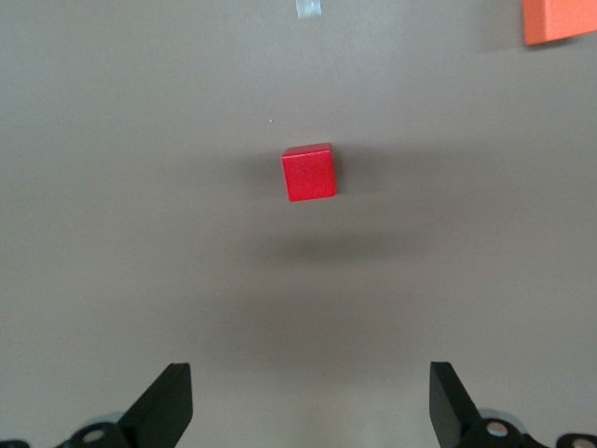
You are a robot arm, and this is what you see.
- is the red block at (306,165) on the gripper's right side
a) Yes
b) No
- b
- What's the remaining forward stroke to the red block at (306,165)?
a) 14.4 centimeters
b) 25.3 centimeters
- b
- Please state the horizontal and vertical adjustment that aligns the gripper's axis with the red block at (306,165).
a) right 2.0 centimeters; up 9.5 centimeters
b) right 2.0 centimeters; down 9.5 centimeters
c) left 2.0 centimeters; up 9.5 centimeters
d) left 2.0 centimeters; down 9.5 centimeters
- c
